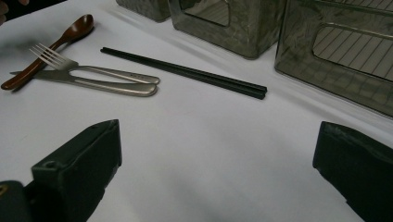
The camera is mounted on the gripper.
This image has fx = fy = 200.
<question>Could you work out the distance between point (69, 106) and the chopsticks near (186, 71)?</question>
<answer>Roughly 5 in in a straight line.</answer>
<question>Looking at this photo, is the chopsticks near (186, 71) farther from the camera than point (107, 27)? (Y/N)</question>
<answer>N</answer>
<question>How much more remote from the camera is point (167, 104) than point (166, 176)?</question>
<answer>That's about 2 in.</answer>
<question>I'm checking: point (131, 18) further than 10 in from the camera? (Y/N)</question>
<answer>Y</answer>
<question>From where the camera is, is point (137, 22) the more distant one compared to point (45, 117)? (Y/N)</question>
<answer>Y</answer>
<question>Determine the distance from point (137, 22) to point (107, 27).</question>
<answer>The distance is about 2 in.</answer>
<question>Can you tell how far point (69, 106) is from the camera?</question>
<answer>It's roughly 9 in from the lens.</answer>
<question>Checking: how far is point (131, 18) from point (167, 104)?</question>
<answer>I'd say 9 in.</answer>
